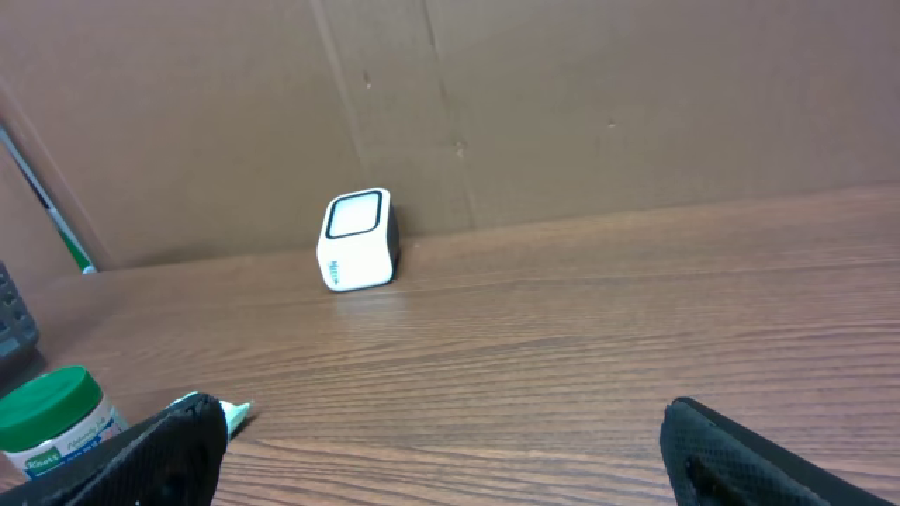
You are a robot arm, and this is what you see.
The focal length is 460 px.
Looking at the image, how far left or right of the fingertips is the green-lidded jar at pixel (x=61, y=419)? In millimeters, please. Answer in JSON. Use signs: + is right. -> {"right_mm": -282}
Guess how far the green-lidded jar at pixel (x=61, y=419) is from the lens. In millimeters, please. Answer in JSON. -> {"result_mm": 329}
